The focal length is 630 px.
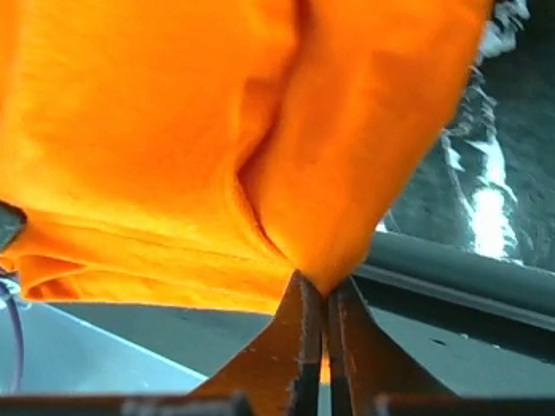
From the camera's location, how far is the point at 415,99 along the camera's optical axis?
0.491 feet

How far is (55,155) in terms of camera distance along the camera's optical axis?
19.2 cm

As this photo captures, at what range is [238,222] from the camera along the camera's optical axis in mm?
165

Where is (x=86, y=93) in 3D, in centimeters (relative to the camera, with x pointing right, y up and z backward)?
(-5.5, 3.4, -18.8)

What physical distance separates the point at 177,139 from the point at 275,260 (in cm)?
4.5

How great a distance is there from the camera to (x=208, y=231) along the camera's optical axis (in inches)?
6.88

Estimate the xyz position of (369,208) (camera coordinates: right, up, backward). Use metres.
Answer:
(0.022, 0.000, -0.148)

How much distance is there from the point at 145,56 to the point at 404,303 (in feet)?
0.458

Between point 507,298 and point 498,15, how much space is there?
109 millimetres

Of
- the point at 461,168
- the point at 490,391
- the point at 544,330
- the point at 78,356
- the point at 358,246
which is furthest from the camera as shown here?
the point at 78,356

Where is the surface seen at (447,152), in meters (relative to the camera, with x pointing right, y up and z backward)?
(0.052, 0.017, -0.189)

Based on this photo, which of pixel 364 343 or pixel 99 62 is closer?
pixel 364 343

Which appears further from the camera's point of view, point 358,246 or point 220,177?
point 220,177

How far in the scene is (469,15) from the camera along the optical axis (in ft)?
0.456

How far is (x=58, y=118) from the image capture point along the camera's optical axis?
193 mm

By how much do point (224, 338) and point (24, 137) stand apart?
190mm

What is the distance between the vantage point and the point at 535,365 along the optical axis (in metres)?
0.221

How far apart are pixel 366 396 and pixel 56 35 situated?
0.489 feet

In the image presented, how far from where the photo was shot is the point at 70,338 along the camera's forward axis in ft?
1.705

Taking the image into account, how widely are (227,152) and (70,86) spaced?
0.055 m

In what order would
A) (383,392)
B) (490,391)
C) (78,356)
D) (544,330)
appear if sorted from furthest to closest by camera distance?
(78,356), (490,391), (544,330), (383,392)

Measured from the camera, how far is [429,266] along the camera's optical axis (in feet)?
0.751
